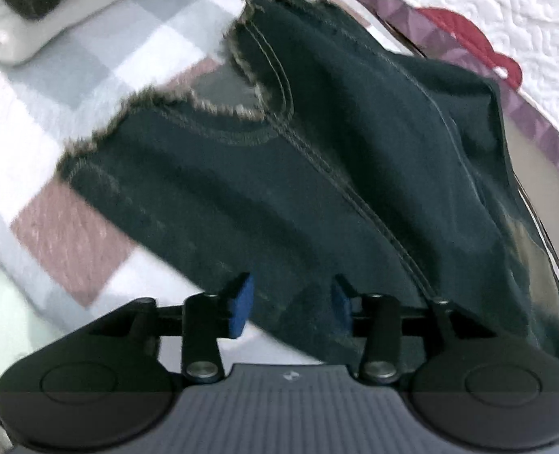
**What's the camera depth reading for the dark shorts at (x=306, y=172), in mm? No need to be exact.**
206 mm

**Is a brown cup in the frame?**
No

